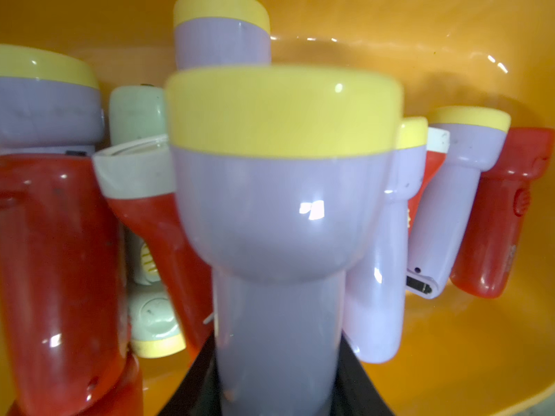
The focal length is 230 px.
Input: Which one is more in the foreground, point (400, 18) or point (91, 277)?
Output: Point (91, 277) is closer.
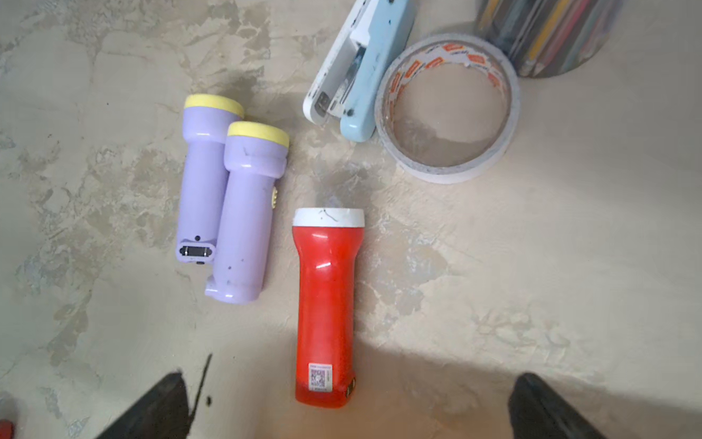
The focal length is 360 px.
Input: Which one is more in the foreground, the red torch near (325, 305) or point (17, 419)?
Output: The red torch near (325, 305) is closer.
